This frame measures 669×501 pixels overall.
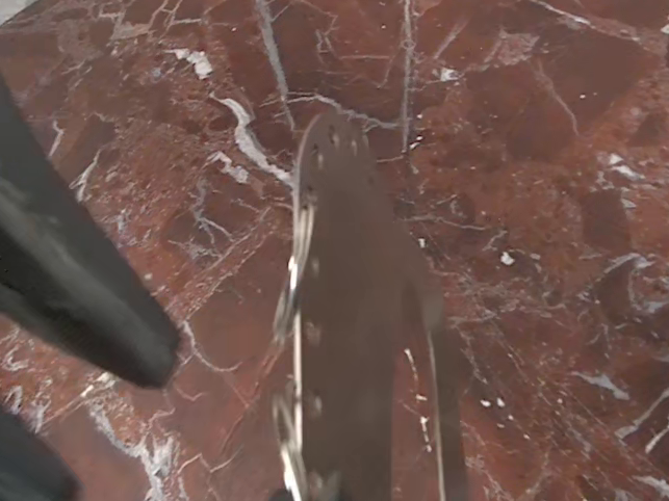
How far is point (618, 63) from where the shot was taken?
1.249ft

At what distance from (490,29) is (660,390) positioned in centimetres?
21.9

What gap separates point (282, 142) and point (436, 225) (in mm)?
116

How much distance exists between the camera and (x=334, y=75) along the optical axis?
17.42 inches

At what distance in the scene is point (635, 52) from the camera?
1.249 ft

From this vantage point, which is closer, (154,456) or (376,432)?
(376,432)

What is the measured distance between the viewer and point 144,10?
1.805ft

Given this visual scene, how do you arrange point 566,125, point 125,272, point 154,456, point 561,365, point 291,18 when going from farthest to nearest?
1. point 291,18
2. point 566,125
3. point 154,456
4. point 561,365
5. point 125,272

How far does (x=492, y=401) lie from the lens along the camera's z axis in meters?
0.313

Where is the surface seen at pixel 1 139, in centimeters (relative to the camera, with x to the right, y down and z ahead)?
(-4.9, -1.5, 10.0)

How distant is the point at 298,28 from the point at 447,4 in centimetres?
10.6

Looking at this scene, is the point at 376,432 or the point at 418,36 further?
the point at 418,36

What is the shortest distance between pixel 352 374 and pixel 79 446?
11.20 inches

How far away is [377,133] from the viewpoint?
40.7 cm

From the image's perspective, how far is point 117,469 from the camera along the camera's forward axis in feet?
1.149

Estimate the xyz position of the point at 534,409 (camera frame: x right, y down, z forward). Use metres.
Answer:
(0.080, 0.058, 0.307)

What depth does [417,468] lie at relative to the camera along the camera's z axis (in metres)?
0.309

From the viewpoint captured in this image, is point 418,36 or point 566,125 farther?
point 418,36

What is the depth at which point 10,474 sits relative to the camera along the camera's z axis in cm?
9.0

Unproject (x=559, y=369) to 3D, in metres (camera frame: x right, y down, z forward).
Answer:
(0.093, 0.044, 0.311)

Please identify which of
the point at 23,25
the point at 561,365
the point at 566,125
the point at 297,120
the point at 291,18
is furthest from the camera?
the point at 23,25

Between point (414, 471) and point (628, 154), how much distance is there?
175mm

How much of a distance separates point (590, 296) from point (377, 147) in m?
0.140
